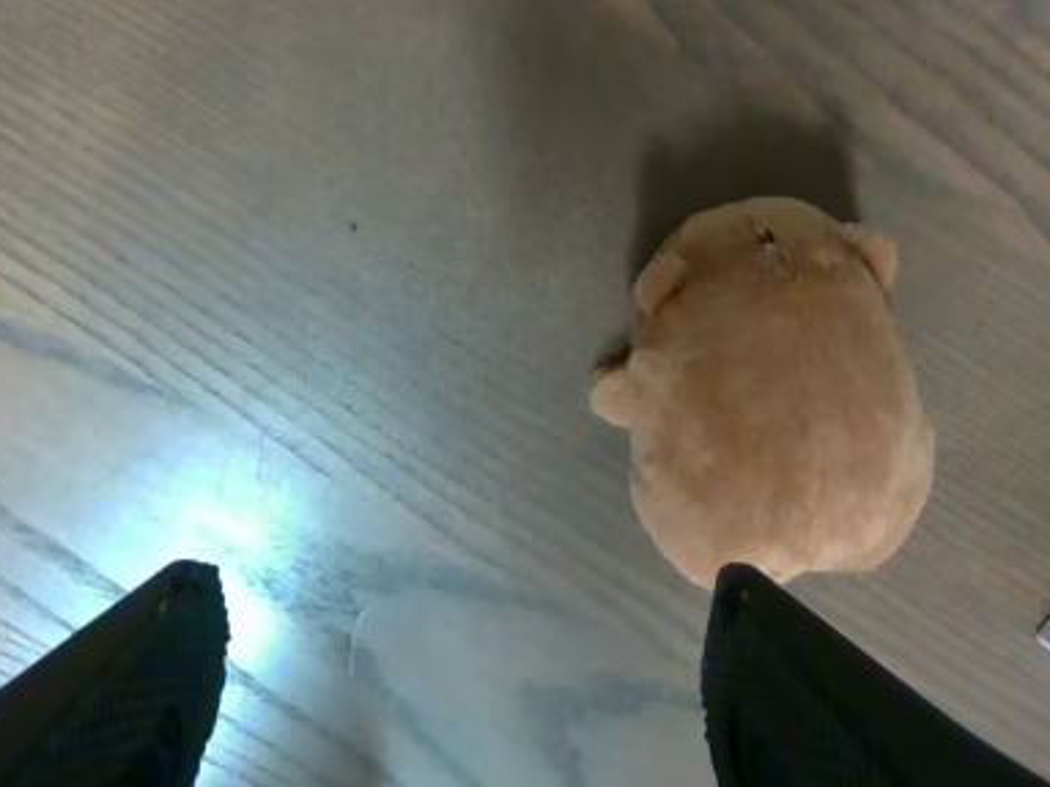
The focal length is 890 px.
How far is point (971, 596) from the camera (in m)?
0.309
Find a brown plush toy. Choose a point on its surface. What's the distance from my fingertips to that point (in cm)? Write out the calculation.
Where the fingertips would meet: at (442, 610), depth ~ 9.5 cm
Brown plush toy: at (758, 393), depth ~ 22.0 cm
Forward = object depth - fingertip depth = 22.0 - 9.5 = 12.5 cm
Right of the fingertips ~ 7.7 cm
Down from the fingertips ~ -0.9 cm
Straight-line distance = sqrt(forward**2 + right**2 + down**2) = sqrt(12.5**2 + 7.7**2 + (-0.9)**2) = 14.7 cm
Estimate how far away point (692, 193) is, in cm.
29.8
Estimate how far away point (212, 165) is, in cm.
29.2
